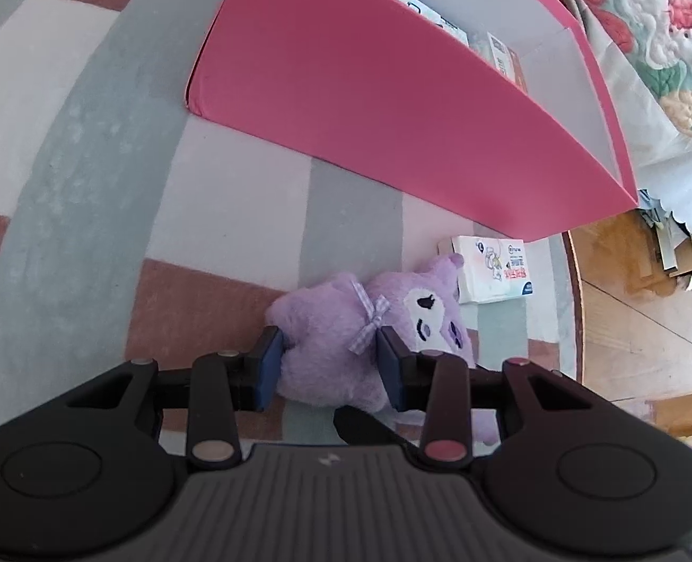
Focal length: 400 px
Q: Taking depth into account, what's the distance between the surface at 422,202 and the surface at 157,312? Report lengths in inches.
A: approximately 6.2 in
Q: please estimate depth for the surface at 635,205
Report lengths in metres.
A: approximately 0.199 m
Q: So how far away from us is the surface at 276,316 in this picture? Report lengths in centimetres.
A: approximately 14.3 cm
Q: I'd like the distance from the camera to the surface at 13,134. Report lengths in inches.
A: approximately 4.2 in
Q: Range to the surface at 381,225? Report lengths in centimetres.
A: approximately 20.3 cm
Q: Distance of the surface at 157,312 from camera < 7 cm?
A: no
